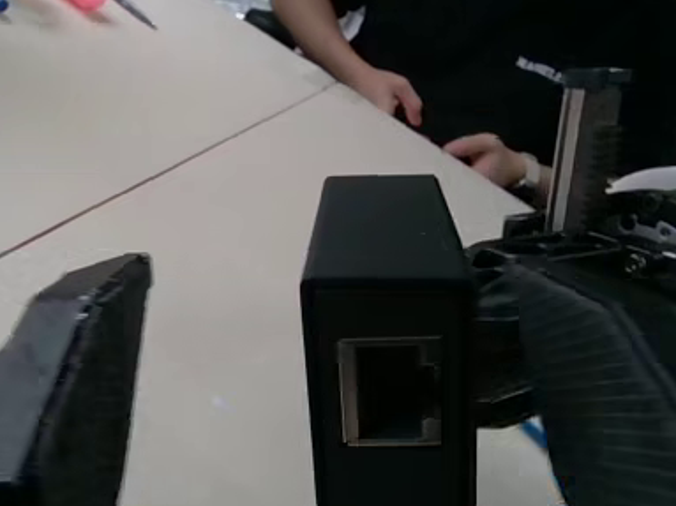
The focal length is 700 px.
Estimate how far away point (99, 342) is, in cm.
8.2
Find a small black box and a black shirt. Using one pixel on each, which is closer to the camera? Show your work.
Small black box: pixel (389, 297), depth: about 8.8 cm
Black shirt: pixel (482, 46), depth: about 92.9 cm
Depths: 8.8 < 92.9
Answer: small black box
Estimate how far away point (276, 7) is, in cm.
101.4
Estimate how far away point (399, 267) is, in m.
0.091
